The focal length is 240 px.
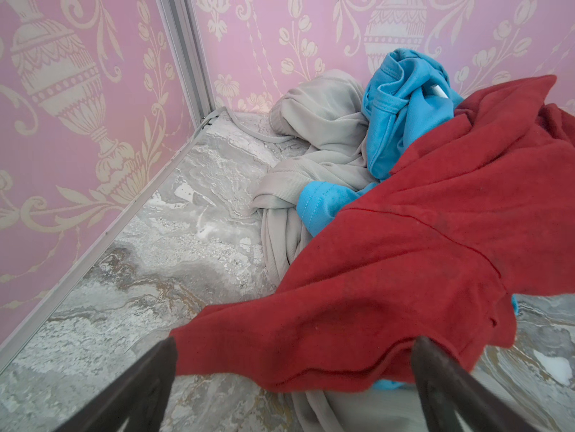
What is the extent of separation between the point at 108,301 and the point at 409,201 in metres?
0.250

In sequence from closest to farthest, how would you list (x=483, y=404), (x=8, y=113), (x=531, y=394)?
(x=483, y=404)
(x=531, y=394)
(x=8, y=113)

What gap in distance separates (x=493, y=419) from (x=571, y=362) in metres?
0.188

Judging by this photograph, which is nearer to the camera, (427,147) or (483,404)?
(483,404)

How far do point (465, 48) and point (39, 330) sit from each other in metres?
0.554

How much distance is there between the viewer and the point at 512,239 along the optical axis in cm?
15.1

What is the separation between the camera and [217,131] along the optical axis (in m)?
0.389

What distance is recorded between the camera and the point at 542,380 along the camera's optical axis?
0.521 ft

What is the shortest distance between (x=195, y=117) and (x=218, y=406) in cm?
44.5

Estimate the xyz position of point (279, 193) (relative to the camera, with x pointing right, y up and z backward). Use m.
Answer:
(-0.007, 0.021, -0.233)

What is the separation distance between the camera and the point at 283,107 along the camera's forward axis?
1.021 ft

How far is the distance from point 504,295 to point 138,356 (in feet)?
0.811

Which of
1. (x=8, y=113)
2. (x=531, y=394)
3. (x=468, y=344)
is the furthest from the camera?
(x=8, y=113)

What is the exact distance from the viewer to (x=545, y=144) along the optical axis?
0.196 meters

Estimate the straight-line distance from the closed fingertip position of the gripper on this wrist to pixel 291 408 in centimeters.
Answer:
8.9

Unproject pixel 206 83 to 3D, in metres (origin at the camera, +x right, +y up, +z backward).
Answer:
(-0.148, 0.229, -0.447)

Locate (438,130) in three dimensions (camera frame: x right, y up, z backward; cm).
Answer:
(13.0, 6.8, -20.3)

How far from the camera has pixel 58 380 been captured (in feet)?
0.561

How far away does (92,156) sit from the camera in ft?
0.963

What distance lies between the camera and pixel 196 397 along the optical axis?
6.36 inches

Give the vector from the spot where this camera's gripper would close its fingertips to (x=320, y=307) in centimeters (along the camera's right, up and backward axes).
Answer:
(1.7, 0.1, -4.2)

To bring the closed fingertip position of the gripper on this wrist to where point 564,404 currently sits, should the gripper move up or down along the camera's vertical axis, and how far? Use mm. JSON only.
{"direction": "down", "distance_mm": 62}

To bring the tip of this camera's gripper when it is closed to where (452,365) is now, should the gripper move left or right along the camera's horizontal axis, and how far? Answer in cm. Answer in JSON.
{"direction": "right", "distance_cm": 5.0}

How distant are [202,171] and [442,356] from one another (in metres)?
0.308

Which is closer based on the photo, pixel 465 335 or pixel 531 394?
pixel 465 335

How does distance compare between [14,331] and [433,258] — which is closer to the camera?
[433,258]

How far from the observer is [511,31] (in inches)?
12.11
